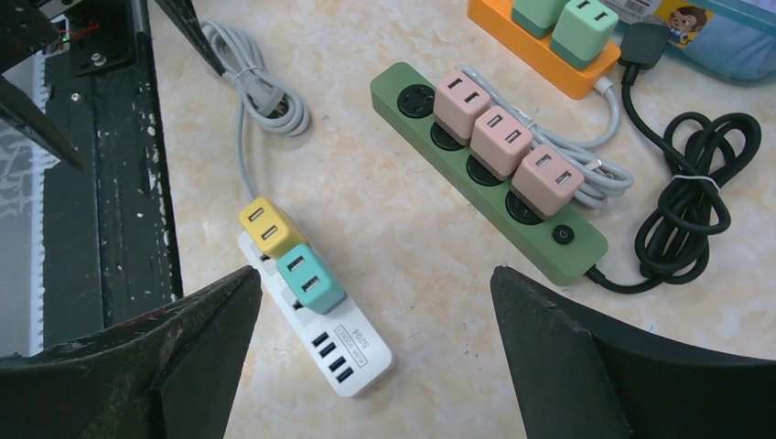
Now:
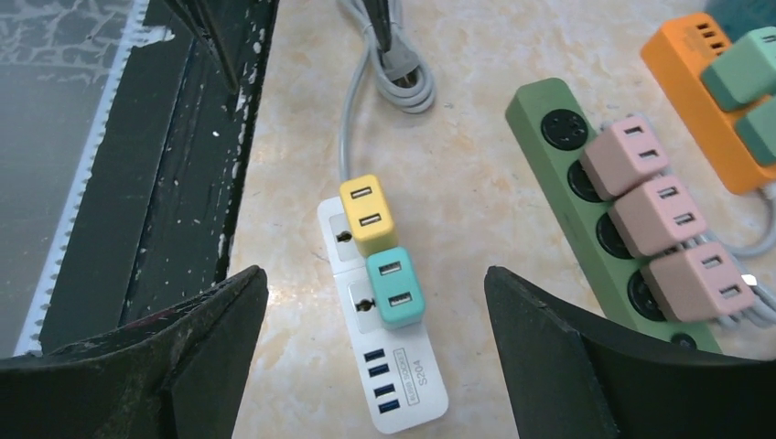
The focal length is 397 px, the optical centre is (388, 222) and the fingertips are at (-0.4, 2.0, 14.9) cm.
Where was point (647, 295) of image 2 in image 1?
[523, 207]
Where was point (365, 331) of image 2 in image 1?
[306, 323]
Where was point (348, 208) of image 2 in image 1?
[250, 230]
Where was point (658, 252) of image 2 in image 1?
[513, 169]
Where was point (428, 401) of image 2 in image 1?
[375, 358]
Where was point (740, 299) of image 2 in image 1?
[572, 180]
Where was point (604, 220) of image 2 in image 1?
[471, 161]
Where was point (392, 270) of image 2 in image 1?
[298, 264]
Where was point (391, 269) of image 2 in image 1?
[297, 264]
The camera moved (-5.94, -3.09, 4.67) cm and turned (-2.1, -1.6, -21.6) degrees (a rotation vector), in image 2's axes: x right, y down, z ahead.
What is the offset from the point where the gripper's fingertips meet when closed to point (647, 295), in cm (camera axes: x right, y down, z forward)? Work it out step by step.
Same point in image 1: (523, 207)
Lens distortion: small
Corrected for the turn = (523, 207) rotated by (2.1, 1.6, 21.6) degrees = (534, 246)
Disparity in x = 534 - 647 = -113 px
Pixels from centre = 534 - 388 = 146 px
Depth = (focal length · move right - pixels from centre · move ahead) / disparity = (397 · (-5.94) - 146 · 4.67) / (-113) = (-2358.18 - 681.82) / (-113) = -3040 / (-113) = 26.9 cm
Right of the camera ≈ 17.8 cm
Down from the camera ≈ 5.1 cm
Offset = (right, down, depth) - fingertips = (17.8, 5.1, 26.9) - (-0.4, 2.0, 14.9) = (18.2, 3.1, 12.0) cm
Between the fingers? no
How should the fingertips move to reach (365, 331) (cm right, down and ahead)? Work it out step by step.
Same point in image 1: (306, 323)
Lens distortion: small
Corrected for the turn = (306, 323) rotated by (2.1, 1.6, 21.6) degrees = (290, 273)
Disparity in x = 290 - 365 = -75 px
Pixels from centre = 290 - 388 = -98 px
Depth = (focal length · move right - pixels from centre · move ahead) / disparity = (397 · (-5.94) - (-98) · 4.67) / (-75) = (-2358.18 - (-457.66)) / (-75) = -1900.52 / (-75) = 25.3 cm
Right of the camera = (x - centre x) · depth / focal length = (365 - 388) · 25.3 / 397 = -1.5 cm
Down from the camera = (y - centre y) · depth / focal length = (331 - 222) · 25.3 / 397 = 6.9 cm
Offset = (right, down, depth) - fingertips = (-1.5, 6.9, 25.3) - (-0.4, 2.0, 14.9) = (-1.1, 4.9, 10.4) cm
Between the fingers? no
